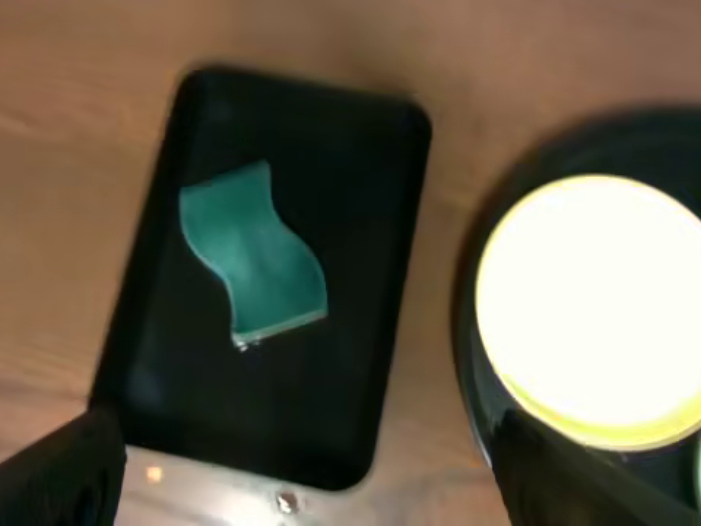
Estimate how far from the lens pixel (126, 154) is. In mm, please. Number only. 362
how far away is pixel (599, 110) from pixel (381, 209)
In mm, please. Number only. 196
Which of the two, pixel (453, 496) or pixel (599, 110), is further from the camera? pixel (599, 110)
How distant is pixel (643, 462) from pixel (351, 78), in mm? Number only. 357
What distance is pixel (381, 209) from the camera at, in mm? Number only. 367
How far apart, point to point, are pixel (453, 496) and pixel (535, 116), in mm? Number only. 296
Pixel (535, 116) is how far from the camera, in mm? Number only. 393
